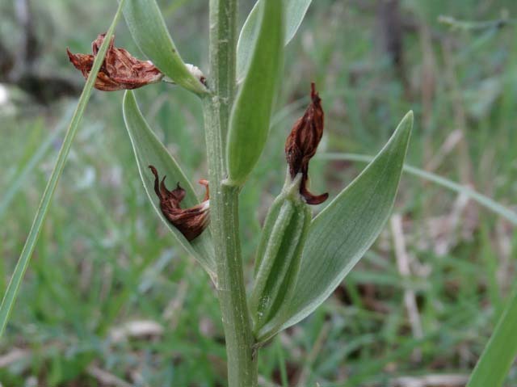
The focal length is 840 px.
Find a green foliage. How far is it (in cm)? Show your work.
Position in the image: (346, 231)
Opposite edges: (265, 339), (412, 113)
Apparent span = √((412 − 265)² + (339 − 113)²) = 270 px
Actual span ≈ 5.2 cm
Depth = focal length × actual span ÷ apparent span = 840 × 5.2 ÷ 270 = 16.2 cm
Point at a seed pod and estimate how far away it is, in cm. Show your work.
Position in the image: (279, 255)
Opposite edges: (258, 331), (300, 176)
Apparent span = √((300 − 258)² + (331 − 176)²) = 161 px
Actual span ≈ 3.0 cm
Depth = focal length × actual span ÷ apparent span = 840 × 3.0 ÷ 161 = 15.7 cm
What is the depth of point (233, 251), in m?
0.153
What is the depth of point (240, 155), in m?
0.143
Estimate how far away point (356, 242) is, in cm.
16.2
